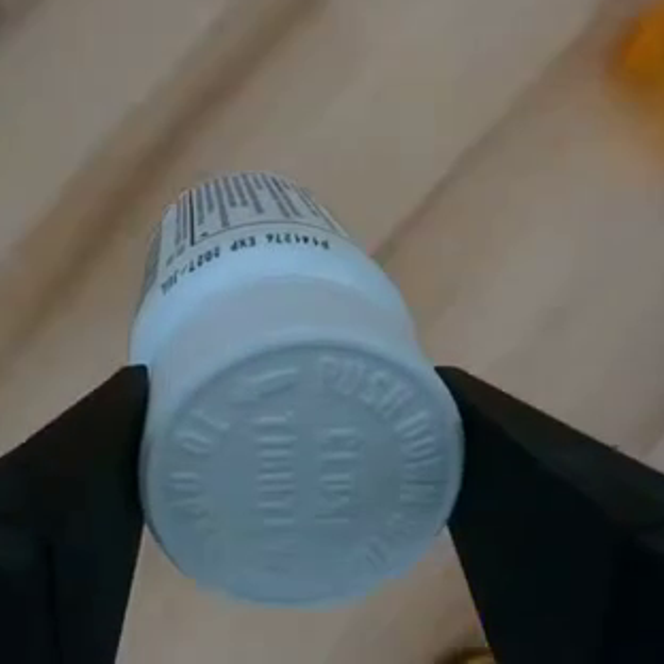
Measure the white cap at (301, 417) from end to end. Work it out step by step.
Physical size ≈ 4.4 cm
Edge pixels: (301, 277), (301, 605)
Apparent size = 605 − 277 = 328 px
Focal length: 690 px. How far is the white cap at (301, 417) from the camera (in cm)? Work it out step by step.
Depth = focal length × physical size / apparent size = 690 × 4.4 / 328 = 9.3 cm
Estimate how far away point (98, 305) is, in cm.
23.1
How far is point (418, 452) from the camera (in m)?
0.087
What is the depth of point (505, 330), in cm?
25.3
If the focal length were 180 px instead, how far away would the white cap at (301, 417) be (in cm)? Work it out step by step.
Depth = focal length × physical size / apparent size = 180 × 4.4 / 328 = 2.4 cm
